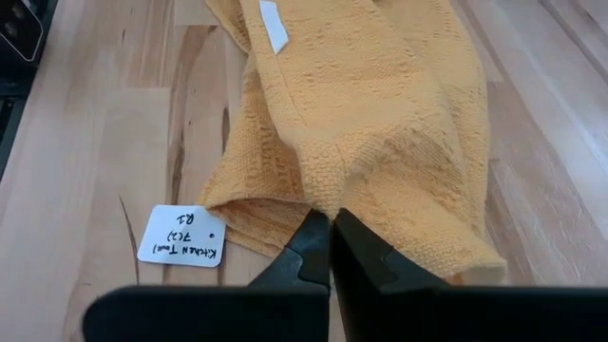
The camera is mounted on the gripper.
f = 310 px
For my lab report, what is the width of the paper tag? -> ~5.0 centimeters
